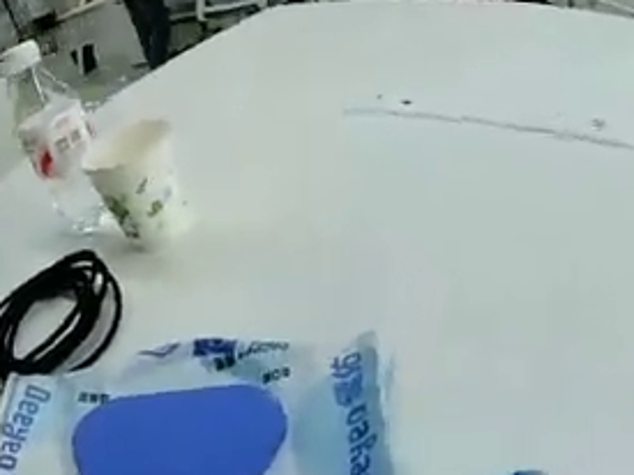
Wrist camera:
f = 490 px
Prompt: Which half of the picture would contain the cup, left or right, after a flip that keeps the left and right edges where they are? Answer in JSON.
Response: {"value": "left"}

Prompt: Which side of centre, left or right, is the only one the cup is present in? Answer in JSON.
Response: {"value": "left"}

